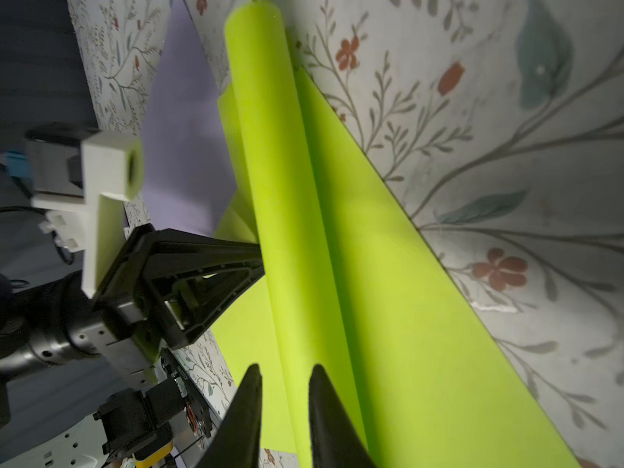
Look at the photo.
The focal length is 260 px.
closest to lens, the surface at [282, 414] or the surface at [296, 211]:
surface at [296, 211]
farther from lens, the surface at [388, 147] or the surface at [146, 200]:
surface at [146, 200]
the surface at [387, 335] distance from lens (mm):
148
depth at the surface at [253, 258] (mm):
174
the surface at [146, 200] ↔ the surface at [282, 414] distance (mm):
350
